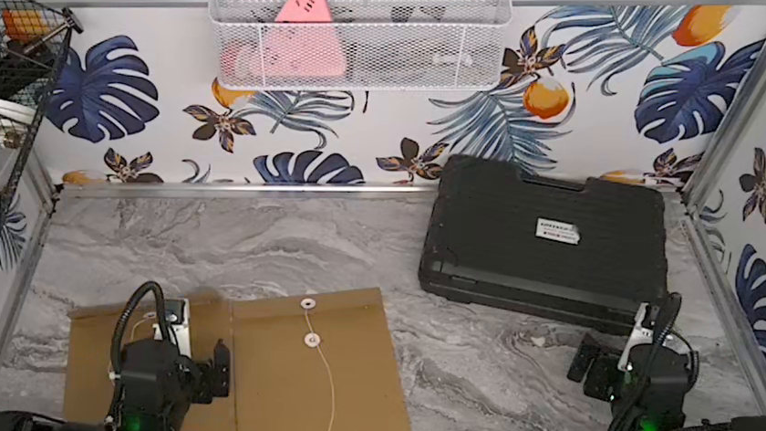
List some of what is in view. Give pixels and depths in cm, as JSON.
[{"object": "black plastic tool case", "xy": [596, 250], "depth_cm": 107.2}]
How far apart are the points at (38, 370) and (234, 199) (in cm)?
43.6
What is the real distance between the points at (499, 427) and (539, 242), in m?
0.30
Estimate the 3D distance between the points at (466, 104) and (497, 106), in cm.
5.4
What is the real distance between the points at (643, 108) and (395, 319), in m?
0.56
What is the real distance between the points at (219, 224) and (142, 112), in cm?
22.8
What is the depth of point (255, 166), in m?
1.26
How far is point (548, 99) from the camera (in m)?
1.13
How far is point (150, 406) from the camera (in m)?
0.74
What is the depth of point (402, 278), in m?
1.12
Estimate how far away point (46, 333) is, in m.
1.05
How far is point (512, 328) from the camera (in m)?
1.06
